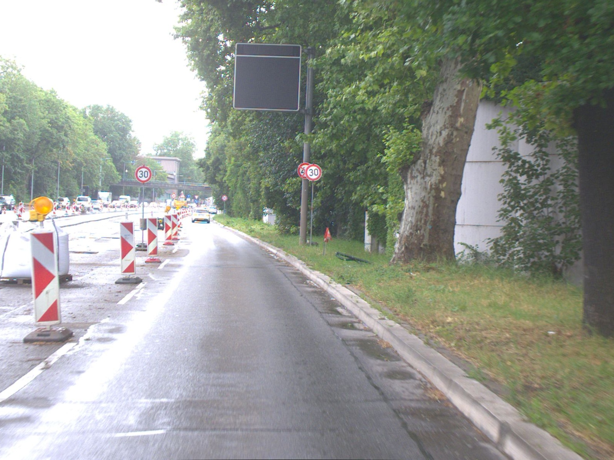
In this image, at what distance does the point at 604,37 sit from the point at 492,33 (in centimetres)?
111

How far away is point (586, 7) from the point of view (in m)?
11.9

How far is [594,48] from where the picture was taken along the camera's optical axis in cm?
1202

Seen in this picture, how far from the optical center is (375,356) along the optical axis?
1355 centimetres

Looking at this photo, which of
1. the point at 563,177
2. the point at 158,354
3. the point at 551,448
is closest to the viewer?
the point at 551,448

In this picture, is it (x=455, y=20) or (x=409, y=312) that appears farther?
(x=409, y=312)

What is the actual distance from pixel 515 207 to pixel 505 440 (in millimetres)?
18392

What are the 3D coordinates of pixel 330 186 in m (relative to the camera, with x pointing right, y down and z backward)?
(1.01, -1.84, -55.68)

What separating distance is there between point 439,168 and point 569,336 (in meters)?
13.3

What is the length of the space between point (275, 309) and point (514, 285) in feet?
18.3

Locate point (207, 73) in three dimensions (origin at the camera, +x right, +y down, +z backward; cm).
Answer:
(-422, -660, -5560)

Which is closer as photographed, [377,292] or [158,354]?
[158,354]

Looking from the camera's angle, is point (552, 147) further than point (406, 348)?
Yes

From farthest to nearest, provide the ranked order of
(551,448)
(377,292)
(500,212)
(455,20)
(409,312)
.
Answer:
1. (500,212)
2. (377,292)
3. (409,312)
4. (455,20)
5. (551,448)

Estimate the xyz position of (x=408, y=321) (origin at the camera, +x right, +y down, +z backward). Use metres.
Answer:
(1.24, 1.11, -16.10)

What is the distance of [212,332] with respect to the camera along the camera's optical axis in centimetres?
1582

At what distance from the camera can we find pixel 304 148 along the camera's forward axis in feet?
163

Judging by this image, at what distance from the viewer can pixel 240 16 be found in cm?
4868

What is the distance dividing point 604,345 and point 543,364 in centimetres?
100

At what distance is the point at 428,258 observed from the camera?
26521mm

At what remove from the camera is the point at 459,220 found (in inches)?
1060

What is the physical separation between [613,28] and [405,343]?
425cm

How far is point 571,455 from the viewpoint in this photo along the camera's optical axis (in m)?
7.39
